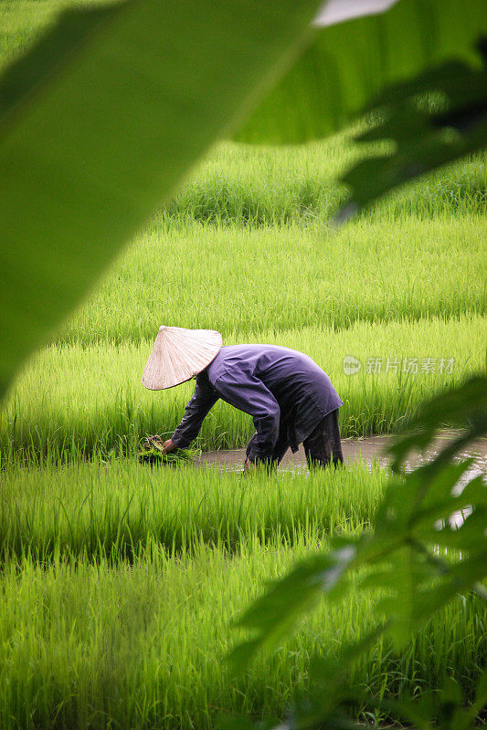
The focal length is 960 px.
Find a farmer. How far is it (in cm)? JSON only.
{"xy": [250, 391], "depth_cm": 427.0}
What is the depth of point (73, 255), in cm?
174.2
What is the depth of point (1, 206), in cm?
173.1
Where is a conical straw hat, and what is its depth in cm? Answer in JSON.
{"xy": [179, 356], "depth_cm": 438.4}
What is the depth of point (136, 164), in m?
1.737
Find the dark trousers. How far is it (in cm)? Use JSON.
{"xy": [317, 443], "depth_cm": 453.8}
